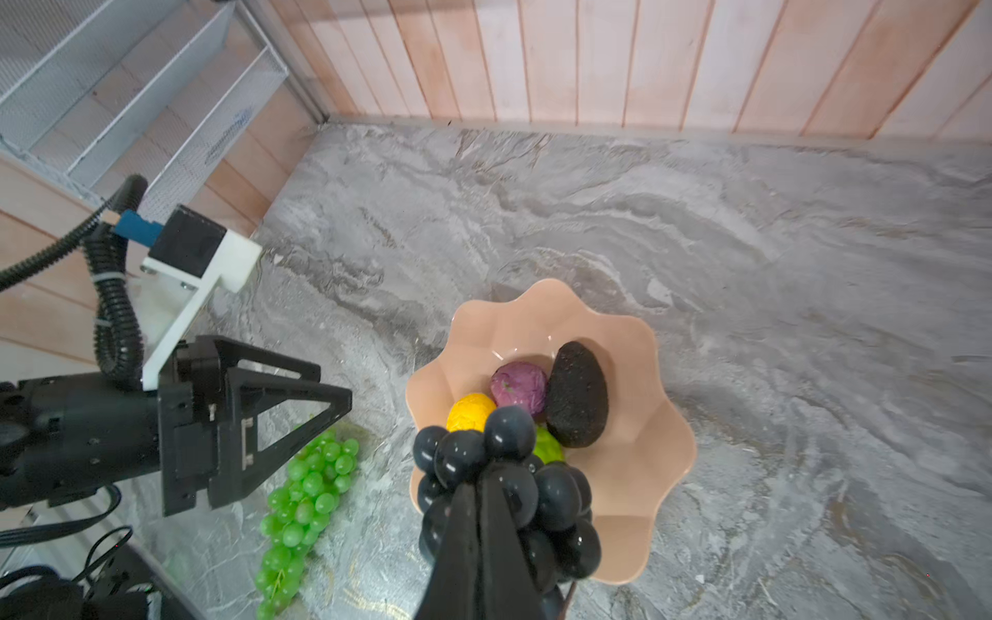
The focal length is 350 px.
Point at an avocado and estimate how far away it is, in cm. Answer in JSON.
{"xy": [576, 403], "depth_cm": 30.7}
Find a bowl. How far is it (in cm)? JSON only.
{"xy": [642, 455], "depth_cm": 29.5}
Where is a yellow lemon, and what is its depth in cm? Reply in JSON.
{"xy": [470, 412], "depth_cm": 32.5}
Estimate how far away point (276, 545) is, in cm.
36.3
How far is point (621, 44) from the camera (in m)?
0.438
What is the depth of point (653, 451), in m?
0.286
